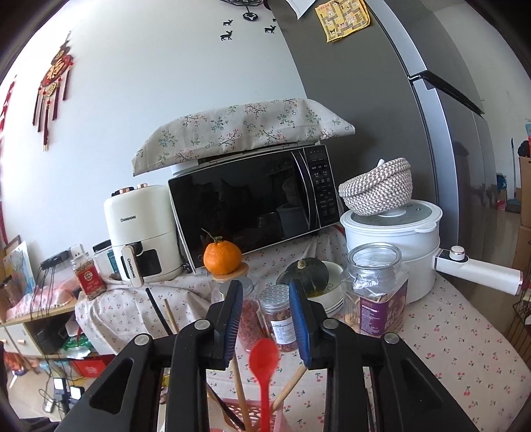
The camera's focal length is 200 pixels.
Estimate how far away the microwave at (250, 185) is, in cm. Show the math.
Real size ~ 25.4 cm
Edges: (242, 153), (267, 246)
Apparent size = sqrt((267 - 242)**2 + (246 - 153)**2) = 96 px
Distance from the camera = focal length * real size / apparent size = 200 * 25.4 / 96 = 52.9 cm
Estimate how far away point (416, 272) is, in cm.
30.1
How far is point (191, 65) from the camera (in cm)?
64.3
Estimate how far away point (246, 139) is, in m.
0.465
